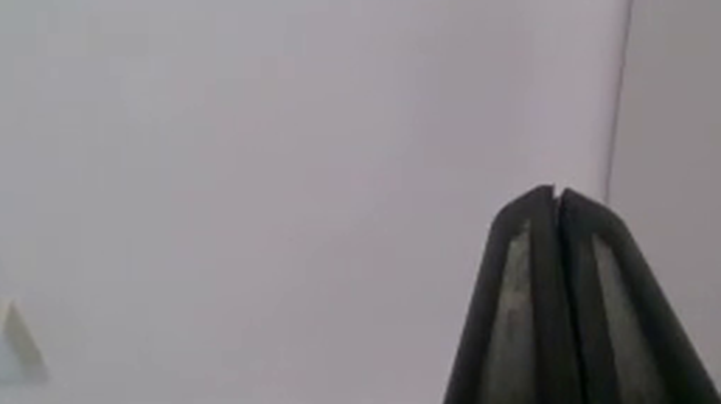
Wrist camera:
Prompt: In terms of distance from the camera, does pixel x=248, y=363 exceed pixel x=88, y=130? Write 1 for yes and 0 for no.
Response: 1

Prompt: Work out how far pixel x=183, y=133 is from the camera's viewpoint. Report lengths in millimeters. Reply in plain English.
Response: The distance between the camera and pixel x=183, y=133 comes out to 702 millimeters.

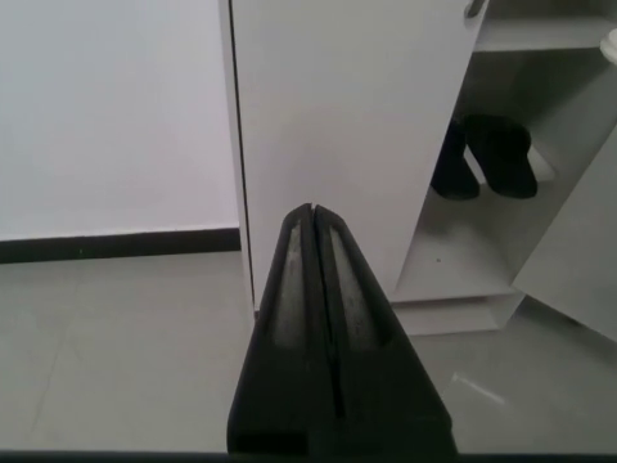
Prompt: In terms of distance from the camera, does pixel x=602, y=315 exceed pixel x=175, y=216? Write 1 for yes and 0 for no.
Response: 0

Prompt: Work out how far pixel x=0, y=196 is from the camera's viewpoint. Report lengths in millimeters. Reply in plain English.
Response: The distance between the camera and pixel x=0, y=196 comes out to 777 millimeters.

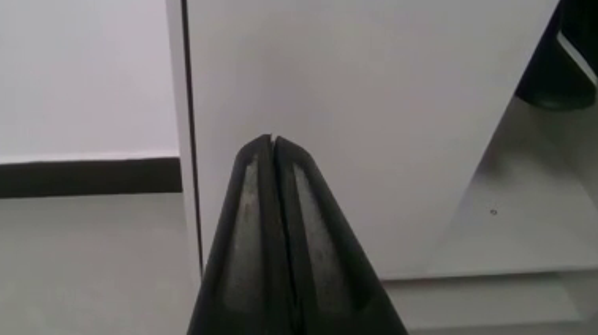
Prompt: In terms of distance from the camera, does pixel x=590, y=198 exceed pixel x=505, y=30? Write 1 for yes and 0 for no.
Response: 1

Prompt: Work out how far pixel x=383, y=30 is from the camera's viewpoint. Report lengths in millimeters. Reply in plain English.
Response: The distance between the camera and pixel x=383, y=30 comes out to 336 millimeters.

